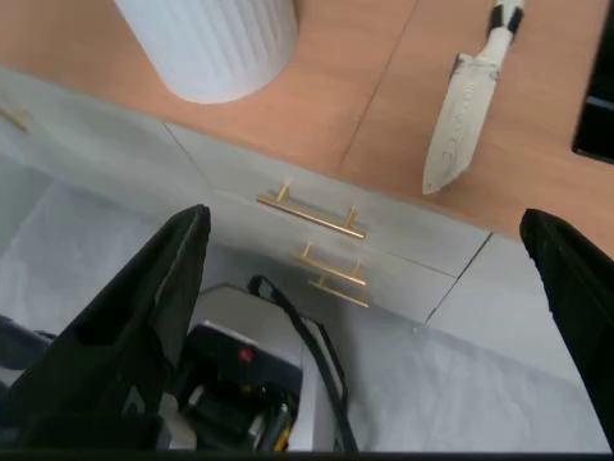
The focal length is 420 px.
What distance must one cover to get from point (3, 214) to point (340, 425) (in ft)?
3.88

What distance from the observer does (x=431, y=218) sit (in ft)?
1.36

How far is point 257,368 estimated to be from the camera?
1.09m

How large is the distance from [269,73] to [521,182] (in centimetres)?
26.9

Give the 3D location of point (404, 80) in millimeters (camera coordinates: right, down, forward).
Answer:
(100, -154, 418)

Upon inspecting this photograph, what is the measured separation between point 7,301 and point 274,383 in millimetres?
967

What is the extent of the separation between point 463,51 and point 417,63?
50mm

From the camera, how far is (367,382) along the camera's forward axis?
3.676 feet

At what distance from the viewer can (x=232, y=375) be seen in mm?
1105

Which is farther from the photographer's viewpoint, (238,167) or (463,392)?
(463,392)

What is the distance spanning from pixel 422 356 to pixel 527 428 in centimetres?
30.9

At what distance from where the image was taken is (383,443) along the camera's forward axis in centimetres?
107.5

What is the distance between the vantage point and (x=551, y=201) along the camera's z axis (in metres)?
0.36

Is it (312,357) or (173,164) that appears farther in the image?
(312,357)

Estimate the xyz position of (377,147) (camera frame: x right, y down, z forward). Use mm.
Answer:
(69, -80, 400)

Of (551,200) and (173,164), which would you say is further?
(173,164)

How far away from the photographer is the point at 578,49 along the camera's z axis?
401 mm

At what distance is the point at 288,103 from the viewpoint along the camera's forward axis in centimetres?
43.0

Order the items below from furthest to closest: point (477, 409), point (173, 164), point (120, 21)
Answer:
point (477, 409), point (173, 164), point (120, 21)

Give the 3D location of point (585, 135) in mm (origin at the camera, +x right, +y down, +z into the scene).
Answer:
(261, -90, 370)

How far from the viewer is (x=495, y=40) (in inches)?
15.75

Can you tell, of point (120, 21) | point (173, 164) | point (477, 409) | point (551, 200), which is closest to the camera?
point (551, 200)

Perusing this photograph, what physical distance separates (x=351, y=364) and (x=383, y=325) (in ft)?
0.45
